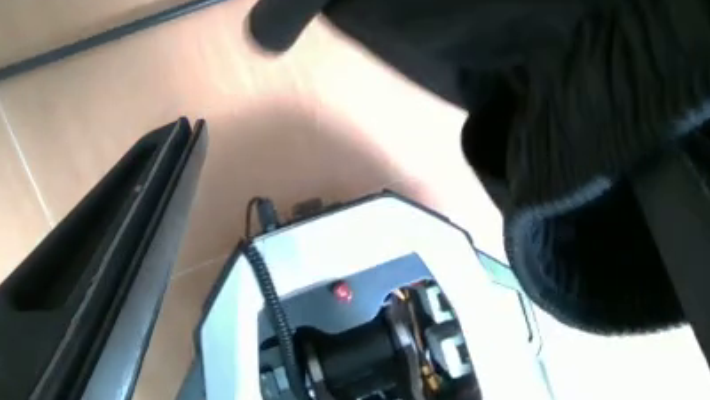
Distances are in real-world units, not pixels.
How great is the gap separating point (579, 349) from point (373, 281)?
57.6cm

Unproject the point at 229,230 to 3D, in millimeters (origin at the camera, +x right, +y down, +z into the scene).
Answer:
(-241, 56, 1140)

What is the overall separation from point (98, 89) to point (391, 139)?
0.571 meters

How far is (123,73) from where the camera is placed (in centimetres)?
109.4

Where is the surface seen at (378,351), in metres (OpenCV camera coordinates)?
(0.041, 0.250, 0.988)

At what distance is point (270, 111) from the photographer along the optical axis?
1147 mm

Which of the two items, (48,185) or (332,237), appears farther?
(48,185)

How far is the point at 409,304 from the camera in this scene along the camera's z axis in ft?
3.350

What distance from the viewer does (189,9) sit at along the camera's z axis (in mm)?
1097

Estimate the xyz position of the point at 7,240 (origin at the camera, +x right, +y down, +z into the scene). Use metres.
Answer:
(-0.626, 0.072, 1.069)

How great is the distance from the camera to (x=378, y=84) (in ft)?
3.881

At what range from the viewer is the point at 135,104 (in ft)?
3.611

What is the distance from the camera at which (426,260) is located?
0.951 meters

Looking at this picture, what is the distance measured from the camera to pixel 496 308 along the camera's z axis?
0.977 m

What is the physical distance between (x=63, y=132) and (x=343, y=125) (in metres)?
0.525

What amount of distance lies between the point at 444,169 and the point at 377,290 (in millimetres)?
373

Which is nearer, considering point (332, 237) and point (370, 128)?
point (332, 237)

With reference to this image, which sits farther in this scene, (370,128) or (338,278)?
(370,128)

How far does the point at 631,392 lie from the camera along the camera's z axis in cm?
127.3

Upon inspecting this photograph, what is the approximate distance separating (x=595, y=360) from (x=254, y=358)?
30.02 inches

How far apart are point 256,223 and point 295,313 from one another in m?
0.260
